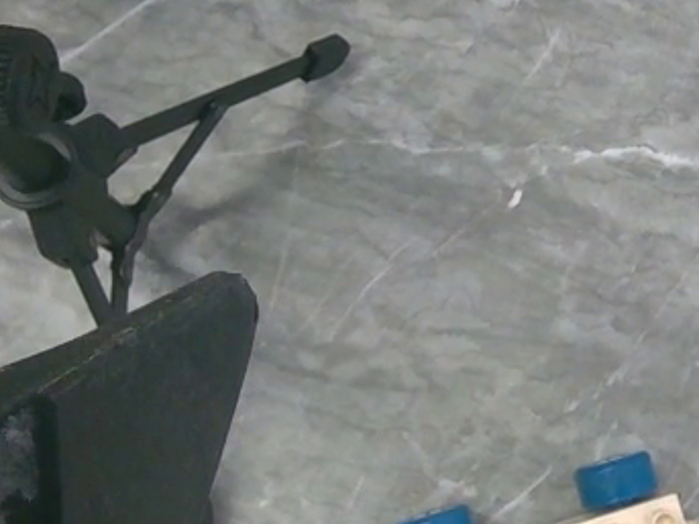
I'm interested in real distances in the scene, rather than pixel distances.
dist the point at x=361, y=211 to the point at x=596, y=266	90 millimetres
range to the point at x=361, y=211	336 millimetres
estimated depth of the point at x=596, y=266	325 millimetres
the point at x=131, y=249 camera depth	320 millimetres
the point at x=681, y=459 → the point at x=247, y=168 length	192 millimetres
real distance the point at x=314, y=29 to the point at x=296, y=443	157 millimetres
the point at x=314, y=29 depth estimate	352 millimetres
